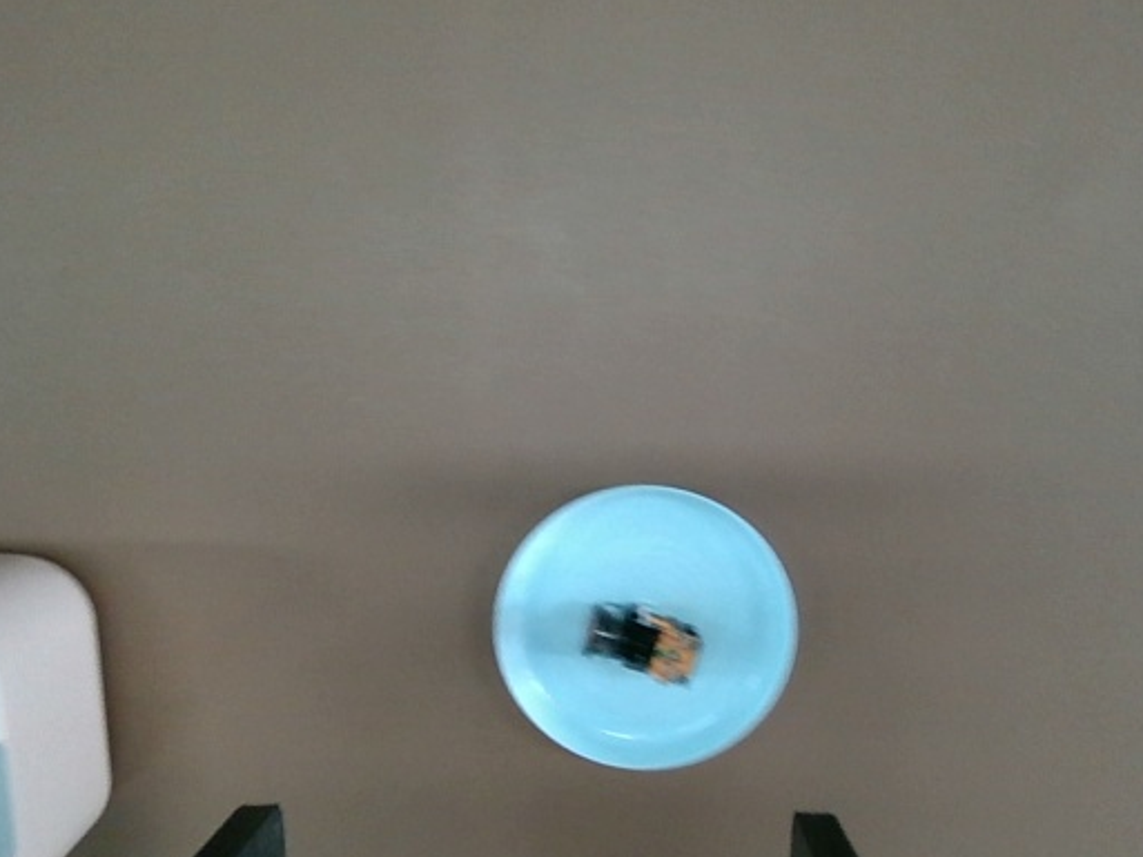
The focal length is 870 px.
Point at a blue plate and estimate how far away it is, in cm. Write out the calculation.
Position in the image: (669, 550)
Edge pixels: (495, 627), (796, 627)
Span in the image = 796 - 495 = 301 px
Actual span: about 18.7 cm
Depth = focal length * actual span / span in the image = 870 * 18.7 / 301 = 54.0 cm
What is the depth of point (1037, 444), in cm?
52.8
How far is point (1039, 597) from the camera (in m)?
0.546
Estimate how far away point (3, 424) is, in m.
0.532
